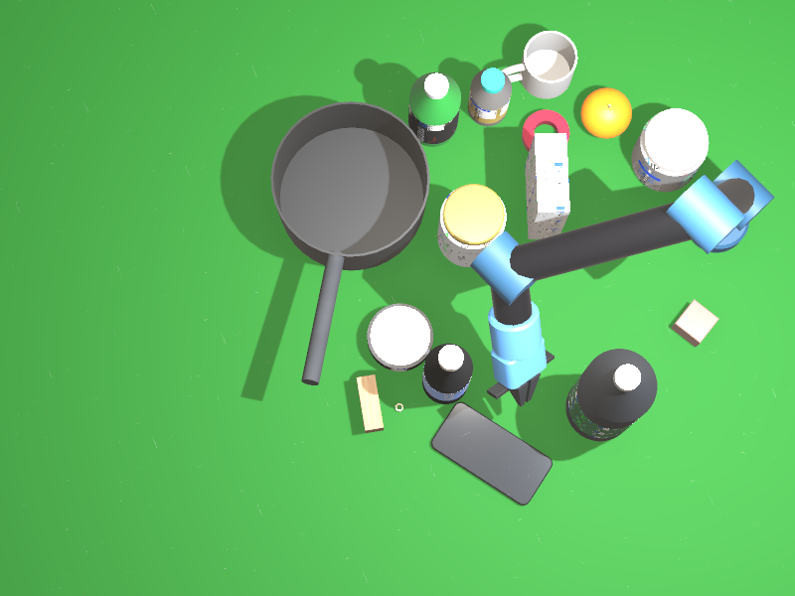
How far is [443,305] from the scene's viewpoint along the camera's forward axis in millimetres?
2681

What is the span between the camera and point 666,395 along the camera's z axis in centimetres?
266.3

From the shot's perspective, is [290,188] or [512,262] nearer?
[512,262]

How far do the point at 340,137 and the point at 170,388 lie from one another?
15.66 inches

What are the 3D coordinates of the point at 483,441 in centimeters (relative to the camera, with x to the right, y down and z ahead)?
(11.0, 18.4, 264.4)

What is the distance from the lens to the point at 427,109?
8.430 feet

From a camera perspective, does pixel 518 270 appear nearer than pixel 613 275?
Yes

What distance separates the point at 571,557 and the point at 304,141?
641 millimetres

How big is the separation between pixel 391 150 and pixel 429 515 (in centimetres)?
48.0

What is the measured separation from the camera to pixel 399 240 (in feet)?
8.488

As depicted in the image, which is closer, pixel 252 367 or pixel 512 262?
pixel 512 262

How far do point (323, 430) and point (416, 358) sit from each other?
6.05 inches

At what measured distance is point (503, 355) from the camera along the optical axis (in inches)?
97.23

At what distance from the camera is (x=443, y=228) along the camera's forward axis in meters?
2.562

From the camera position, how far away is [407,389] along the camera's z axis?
2662 millimetres

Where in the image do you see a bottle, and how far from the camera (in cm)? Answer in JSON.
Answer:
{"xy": [434, 108], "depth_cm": 256.5}

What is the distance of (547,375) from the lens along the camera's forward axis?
2.666 m

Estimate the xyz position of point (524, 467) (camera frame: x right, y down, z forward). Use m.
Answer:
(0.162, 0.217, 2.639)
